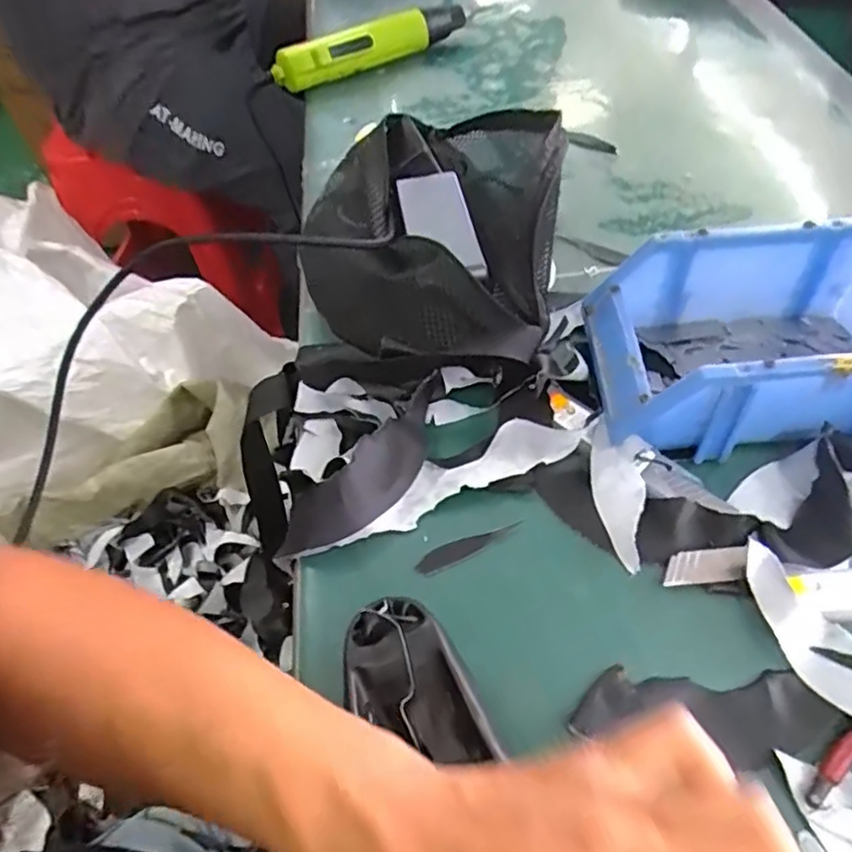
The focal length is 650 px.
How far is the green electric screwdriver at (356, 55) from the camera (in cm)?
71.4
